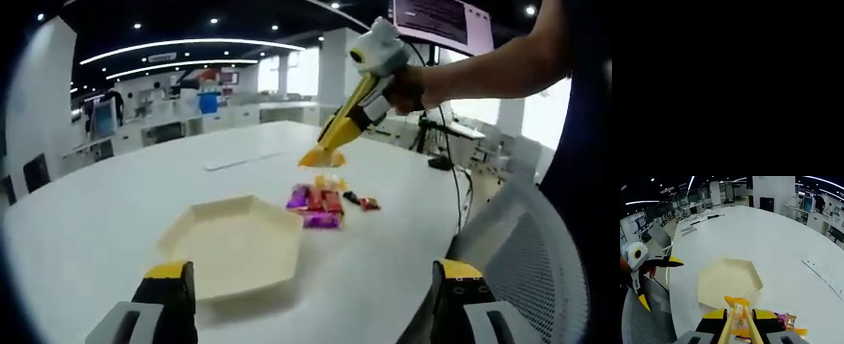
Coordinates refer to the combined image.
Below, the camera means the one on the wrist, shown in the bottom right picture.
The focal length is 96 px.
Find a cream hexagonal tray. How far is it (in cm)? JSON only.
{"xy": [729, 282], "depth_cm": 32.2}
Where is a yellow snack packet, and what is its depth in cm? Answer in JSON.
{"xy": [738, 307], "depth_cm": 12.8}
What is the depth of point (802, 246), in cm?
47.2
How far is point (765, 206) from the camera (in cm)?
225.5
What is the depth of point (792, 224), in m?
0.730
